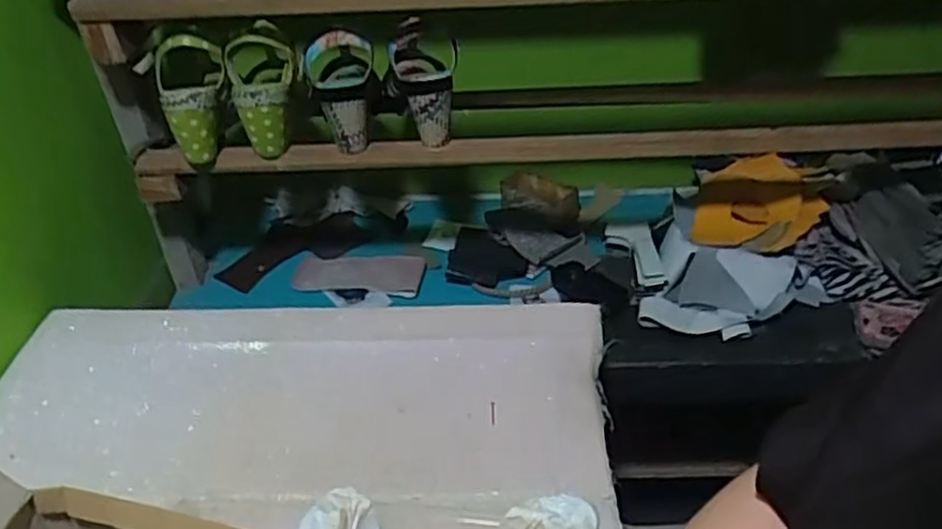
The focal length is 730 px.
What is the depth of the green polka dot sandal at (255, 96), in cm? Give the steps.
Edges: (251, 32), (276, 159)
Real span ≈ 15.0 cm
Apparent span = √((276 - 251)² + (159 - 32)²) = 129 px
Distance = focal length · real span / apparent span = 730 · 15.0 / 129 = 84.9 cm
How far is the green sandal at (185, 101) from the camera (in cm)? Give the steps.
Edges: (184, 33), (200, 167)
Real span ≈ 15.5 cm
Apparent span = √((200 - 184)² + (167 - 33)²) = 135 px
Distance = focal length · real span / apparent span = 730 · 15.5 / 135 = 83.8 cm
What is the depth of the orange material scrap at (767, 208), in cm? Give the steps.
Edges: (694, 204), (828, 204)
Real span ≈ 19.0 cm
Apparent span = 828 - 694 = 134 px
Distance = focal length · real span / apparent span = 730 · 19.0 / 134 = 103.5 cm
